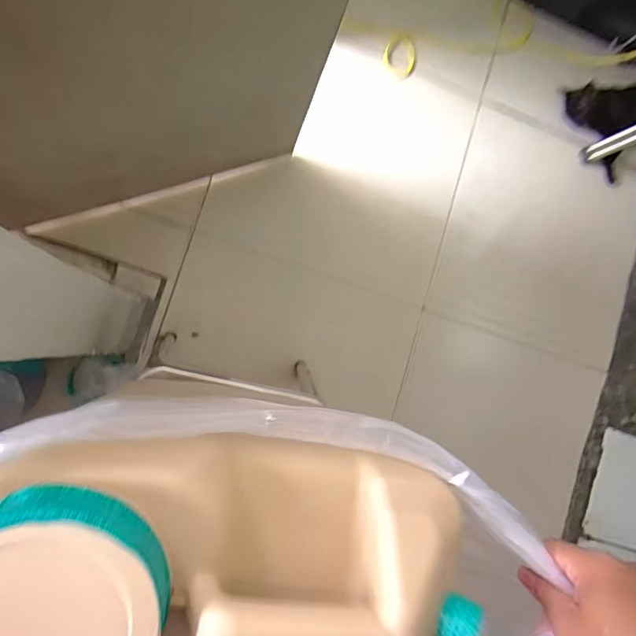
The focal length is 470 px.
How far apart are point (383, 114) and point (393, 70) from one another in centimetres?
11.1

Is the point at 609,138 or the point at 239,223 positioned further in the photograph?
the point at 609,138

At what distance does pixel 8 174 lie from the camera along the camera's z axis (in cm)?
80.0

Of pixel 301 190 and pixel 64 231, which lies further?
pixel 301 190

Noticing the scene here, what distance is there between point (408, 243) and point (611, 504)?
98.8cm

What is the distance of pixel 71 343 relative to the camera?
65.5 centimetres

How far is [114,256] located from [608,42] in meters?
1.457

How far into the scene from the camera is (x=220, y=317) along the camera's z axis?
1147 mm

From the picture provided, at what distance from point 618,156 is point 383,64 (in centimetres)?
70.9

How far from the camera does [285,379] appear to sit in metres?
1.191

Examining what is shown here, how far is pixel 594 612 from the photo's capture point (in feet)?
0.958

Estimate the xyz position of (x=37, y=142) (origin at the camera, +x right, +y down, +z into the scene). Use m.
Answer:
(-0.440, -0.275, 0.736)

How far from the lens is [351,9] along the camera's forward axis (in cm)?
114.1

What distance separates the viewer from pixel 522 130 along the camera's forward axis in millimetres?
1305

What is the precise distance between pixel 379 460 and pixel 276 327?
882mm

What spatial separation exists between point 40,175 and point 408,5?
3.086 feet

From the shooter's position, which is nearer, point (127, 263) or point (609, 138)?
point (127, 263)

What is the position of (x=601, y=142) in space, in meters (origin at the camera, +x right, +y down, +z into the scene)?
(0.777, -0.482, 1.283)

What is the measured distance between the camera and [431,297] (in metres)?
1.241

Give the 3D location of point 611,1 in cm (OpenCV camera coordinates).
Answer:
(72.1, -77.7, 114.9)

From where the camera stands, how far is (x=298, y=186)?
46.72 inches
